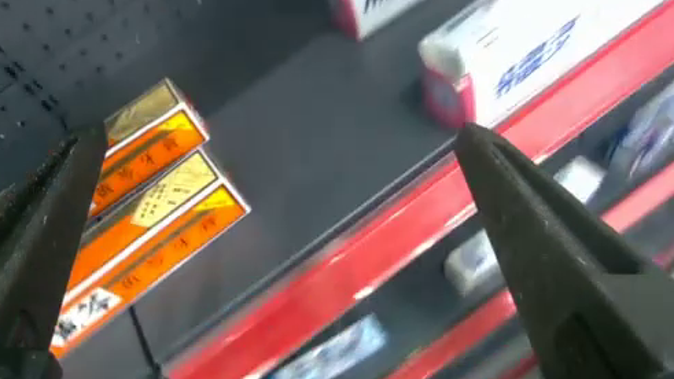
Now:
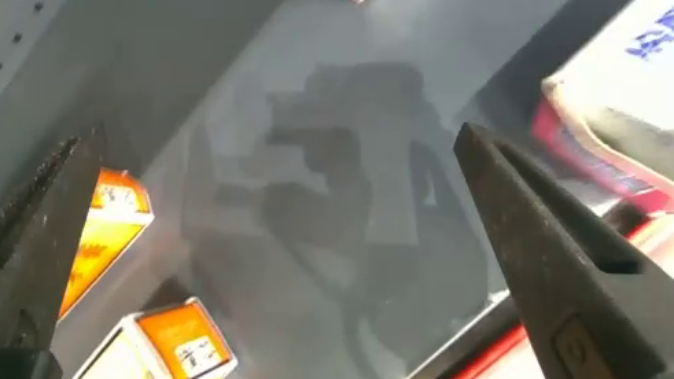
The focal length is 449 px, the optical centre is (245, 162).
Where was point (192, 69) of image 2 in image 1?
[253, 70]
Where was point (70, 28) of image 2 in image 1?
[173, 43]
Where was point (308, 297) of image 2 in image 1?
[307, 179]
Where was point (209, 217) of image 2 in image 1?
[249, 143]
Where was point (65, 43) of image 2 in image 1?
[167, 50]
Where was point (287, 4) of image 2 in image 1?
[318, 43]
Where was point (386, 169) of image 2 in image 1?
[363, 117]
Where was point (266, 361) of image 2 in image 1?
[274, 215]
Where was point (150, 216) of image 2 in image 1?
[208, 141]
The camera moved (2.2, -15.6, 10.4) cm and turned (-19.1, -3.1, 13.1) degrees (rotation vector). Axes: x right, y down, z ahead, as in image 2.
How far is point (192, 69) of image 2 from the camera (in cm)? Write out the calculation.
Same point in image 1: (253, 70)
Lens distortion: small
Without the rotation = (253, 70) rotated by (19.1, 3.1, -13.1) degrees = (237, -106)
Shift in y = -106 - 69 = -175 px
Pixels from centre = -106 - 162 = -268 px
Depth = (focal length * move down - pixels from centre * move ahead) / shift = (449 * (-15.6) - (-268) * 10.4) / (-175) = (-7004.4 - (-2787.2)) / (-175) = -4217.2 / (-175) = 24.1 cm
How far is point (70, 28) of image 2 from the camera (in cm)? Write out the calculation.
Same point in image 1: (173, 43)
Lens distortion: small
Without the rotation = (173, 43) rotated by (19.1, 3.1, -13.1) degrees = (141, -115)
Shift in y = -115 - 28 = -143 px
Pixels from centre = -115 - 162 = -277 px
Depth = (focal length * move down - pixels from centre * move ahead) / shift = (449 * (-15.6) - (-277) * 10.4) / (-143) = (-7004.4 - (-2880.8)) / (-143) = -4123.6 / (-143) = 28.8 cm
